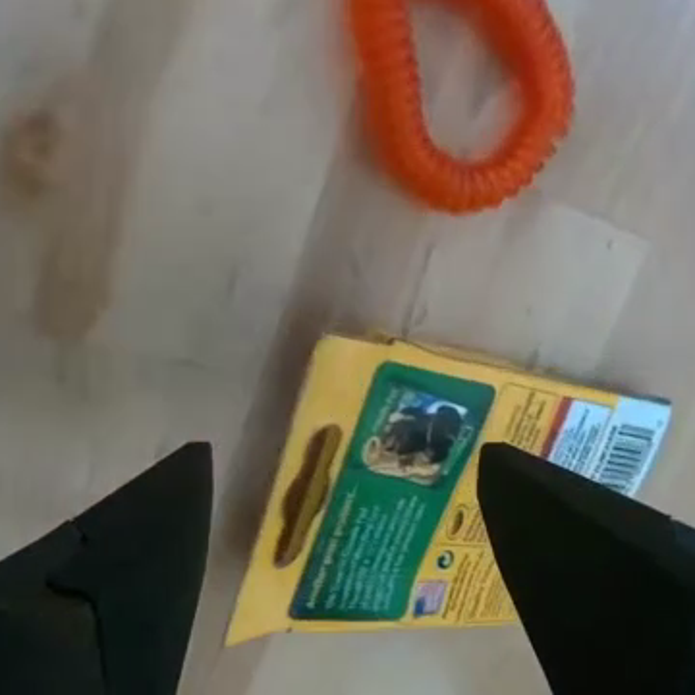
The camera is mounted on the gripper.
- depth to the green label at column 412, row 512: 144mm.
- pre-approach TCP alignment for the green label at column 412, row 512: Right by 18mm; down by 28mm.
